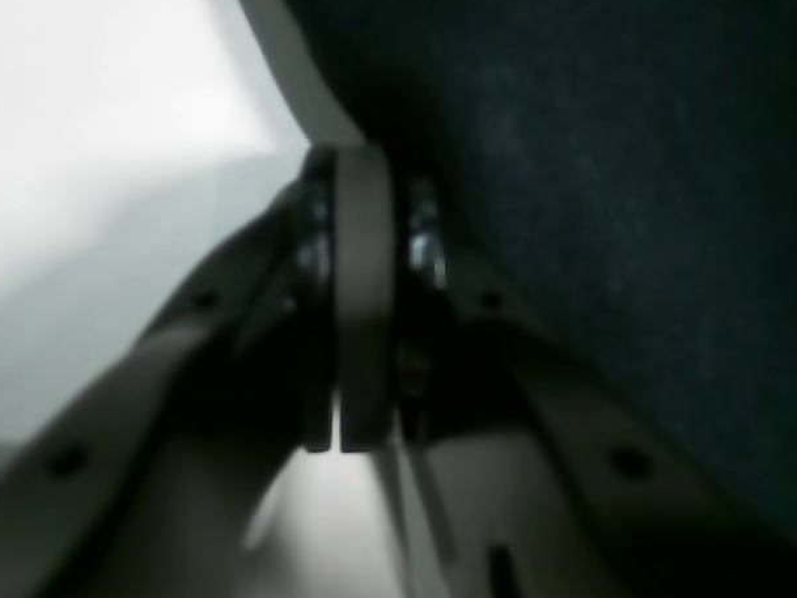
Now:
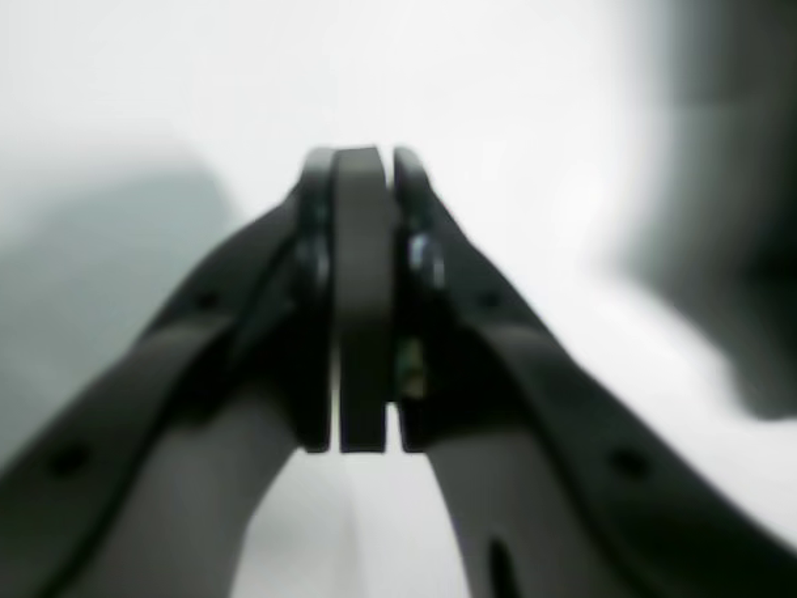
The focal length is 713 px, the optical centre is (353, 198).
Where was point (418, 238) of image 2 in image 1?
on the gripper
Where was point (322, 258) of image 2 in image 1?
on the gripper
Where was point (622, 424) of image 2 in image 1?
on the gripper
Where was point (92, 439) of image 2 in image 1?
on the gripper
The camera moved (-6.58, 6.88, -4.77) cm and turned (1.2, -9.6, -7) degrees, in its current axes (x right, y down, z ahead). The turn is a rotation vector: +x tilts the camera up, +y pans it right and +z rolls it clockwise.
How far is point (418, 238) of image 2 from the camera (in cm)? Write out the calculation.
Match in image 1: it moves with the camera, so can't triangulate
Depth ≈ 9.7 cm
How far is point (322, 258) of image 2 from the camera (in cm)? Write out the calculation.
Match in image 1: it moves with the camera, so can't triangulate
Depth ≈ 9.7 cm
